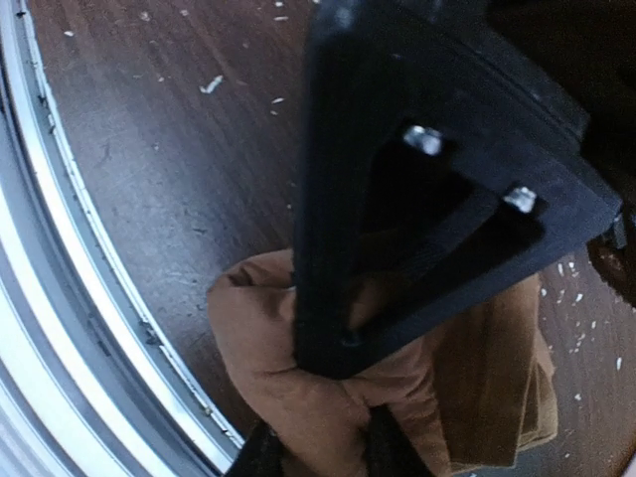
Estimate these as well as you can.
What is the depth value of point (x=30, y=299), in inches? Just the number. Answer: 3.4
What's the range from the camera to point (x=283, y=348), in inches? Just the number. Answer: 3.0
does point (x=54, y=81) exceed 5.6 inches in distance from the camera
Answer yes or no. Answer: no
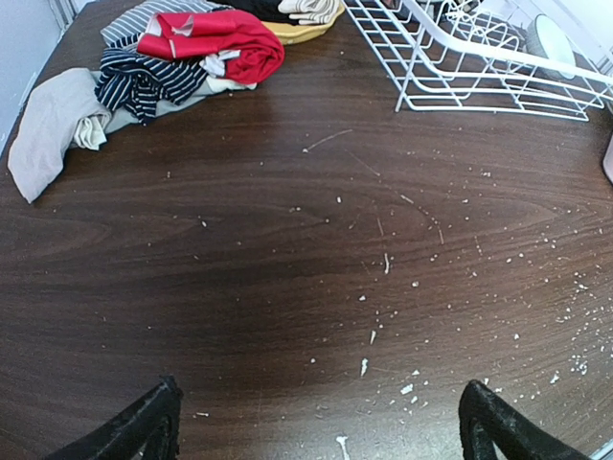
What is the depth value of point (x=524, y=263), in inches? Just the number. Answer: 10.4
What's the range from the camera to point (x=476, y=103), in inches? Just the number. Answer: 13.2
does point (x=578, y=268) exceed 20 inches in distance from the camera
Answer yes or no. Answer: no
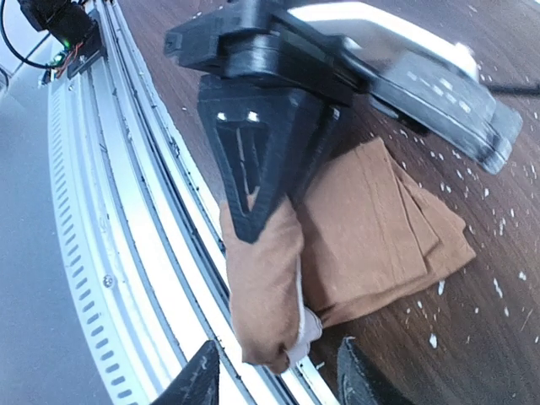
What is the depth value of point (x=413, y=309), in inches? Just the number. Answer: 5.7
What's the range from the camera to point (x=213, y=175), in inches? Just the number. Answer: 8.0
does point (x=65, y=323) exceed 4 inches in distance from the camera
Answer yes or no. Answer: yes
